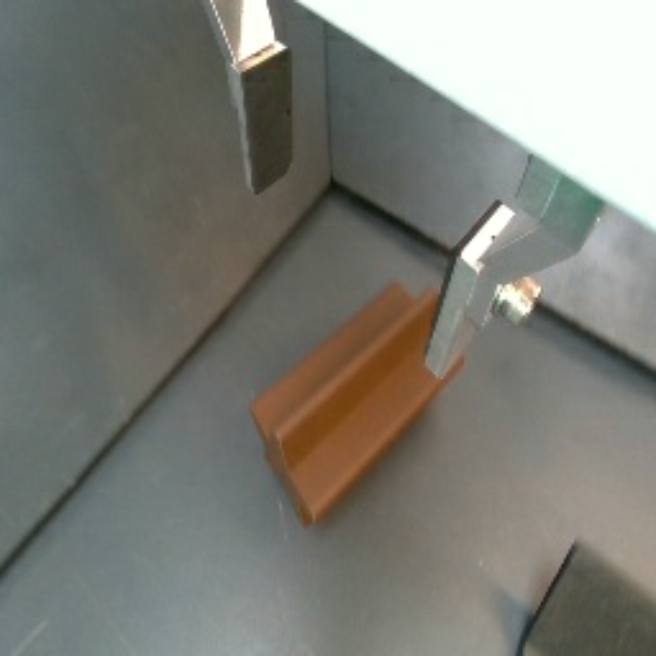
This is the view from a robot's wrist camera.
[request] Measure the straight-line distance from the spot at pixel 249,308 to the spot at pixel 521,552. In cm, please. Round it.
[reply] Approx. 19 centimetres.
[request] More than 30 centimetres between the camera and the spot at pixel 231,408? Return a boolean.
[reply] False
[request] Which is the more faraway one, the spot at pixel 249,308 or the spot at pixel 160,301?
[reply] The spot at pixel 249,308.
